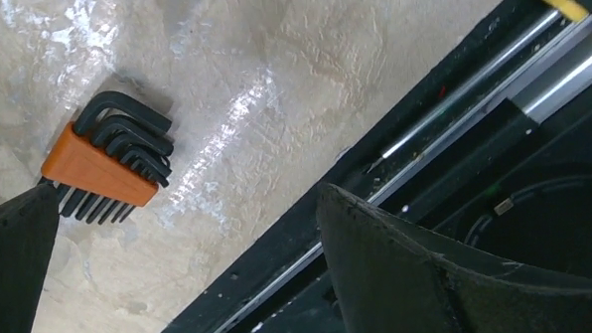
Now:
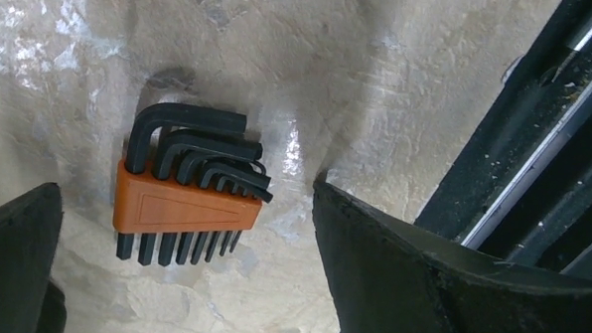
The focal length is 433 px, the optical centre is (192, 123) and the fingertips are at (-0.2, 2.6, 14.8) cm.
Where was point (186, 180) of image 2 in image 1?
[111, 152]
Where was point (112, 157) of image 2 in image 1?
[62, 117]
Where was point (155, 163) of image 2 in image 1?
[94, 133]
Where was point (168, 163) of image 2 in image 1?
[104, 136]
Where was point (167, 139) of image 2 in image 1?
[111, 118]
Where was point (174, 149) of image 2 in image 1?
[113, 127]
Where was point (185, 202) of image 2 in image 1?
[104, 169]
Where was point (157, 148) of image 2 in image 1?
[99, 122]
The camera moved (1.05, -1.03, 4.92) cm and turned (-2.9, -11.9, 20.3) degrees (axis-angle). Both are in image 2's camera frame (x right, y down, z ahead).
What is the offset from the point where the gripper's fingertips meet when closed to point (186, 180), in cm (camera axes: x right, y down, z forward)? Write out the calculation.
Match in image 1: (111, 152)
Lens distortion: small
Without the rotation = (111, 152) rotated by (2.9, 11.9, -20.3) degrees = (211, 140)
Disparity in y = 140 − 180 = -40 px
Pixels from centre = 140 − 123 = 17 px
Depth = (focal length × move down − pixels from centre × move ahead) ÷ disparity = (433 × (-1.03) − 17 × 4.92) ÷ (-40) = (-445.99 − 83.64) ÷ (-40) = -529.63 ÷ (-40) = 13.2 cm
Right of the camera = (x − centre x) × depth ÷ focal length = (186 − 192) × 13.2 ÷ 433 = -0.2 cm
Down from the camera = (y − centre y) × depth ÷ focal length = (180 − 123) × 13.2 ÷ 433 = 1.7 cm
From the fingertips = (right, down, depth) − fingertips = (-0.2, 1.7, 13.2) − (-0.2, 2.6, 14.8) = (0.0, -0.9, -1.6) cm
Would the fingertips close on that exact spot? maybe
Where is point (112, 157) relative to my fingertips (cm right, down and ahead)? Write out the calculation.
Match in image 1: (62, 117)
Lens distortion: small
Without the rotation = (62, 117) rotated by (2.9, 11.9, -20.3) degrees = (156, 124)
Disparity in x = 156 − 112 = 44 px
Pixels from centre = 156 − 192 = -36 px
Depth = (focal length × move right − pixels from centre × move ahead) ÷ disparity = (433 × 1.05 − (-36) × 4.92) ÷ 44 = (454.65 − (-177.12)) ÷ 44 = 631.77 ÷ 44 = 14.4 cm
Right of the camera = (x − centre x) × depth ÷ focal length = (112 − 192) × 14.4 ÷ 433 = -2.7 cm
Down from the camera = (y − centre y) × depth ÷ focal length = (157 − 123) × 14.4 ÷ 433 = 1.1 cm
From the fingertips = (right, down, depth) − fingertips = (-2.7, 1.1, 14.4) − (-0.2, 2.6, 14.8) = (-2.5, -1.5, -0.4) cm
Would the fingertips close on that exact spot? maybe
